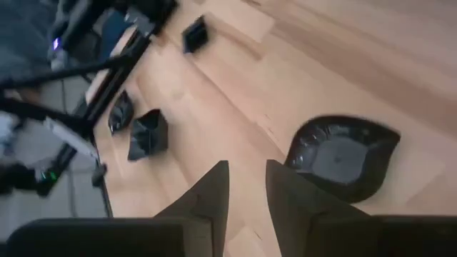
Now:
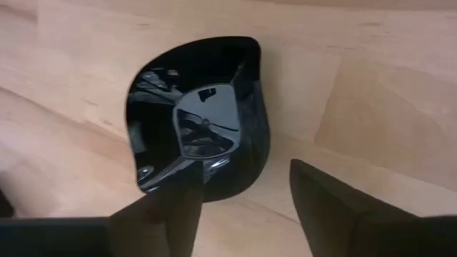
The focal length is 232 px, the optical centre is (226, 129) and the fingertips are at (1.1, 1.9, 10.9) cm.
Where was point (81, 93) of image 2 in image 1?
[262, 108]
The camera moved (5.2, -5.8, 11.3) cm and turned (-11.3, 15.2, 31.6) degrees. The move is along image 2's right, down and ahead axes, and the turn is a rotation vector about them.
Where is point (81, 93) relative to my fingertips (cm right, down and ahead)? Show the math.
In image 1: (262, 108)
Lens distortion: small
Without the rotation = (262, 108) rotated by (11.3, -15.2, -31.6) degrees = (173, 63)
Shift in x = 173 - 81 = 92 px
Pixels from centre = 173 - 226 = -53 px
Depth = (focal length · move right - pixels from centre · move ahead) / shift = (232 · 5.2 - (-53) · 11.3) / 92 = (1206.4 - (-598.9)) / 92 = 1805.3 / 92 = 19.6 cm
Right of the camera ≈ -12.4 cm
Down from the camera ≈ -3.1 cm
Offset = (right, down, depth) - fingertips = (-12.4, -3.1, 19.6) - (1.1, 1.9, 10.9) = (-13.5, -5.0, 8.7) cm
Would the fingertips close on that exact spot? no
